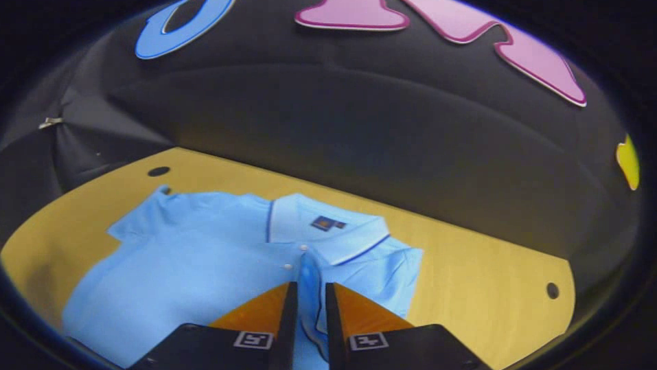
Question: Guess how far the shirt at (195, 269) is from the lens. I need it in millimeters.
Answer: 182 millimeters

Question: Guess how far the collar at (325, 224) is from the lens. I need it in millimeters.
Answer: 296 millimeters

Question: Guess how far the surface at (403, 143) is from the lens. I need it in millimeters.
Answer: 277 millimeters

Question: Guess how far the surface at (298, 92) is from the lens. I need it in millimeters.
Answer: 279 millimeters

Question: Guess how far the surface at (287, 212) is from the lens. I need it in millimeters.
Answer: 306 millimeters

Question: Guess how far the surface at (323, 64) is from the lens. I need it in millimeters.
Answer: 234 millimeters

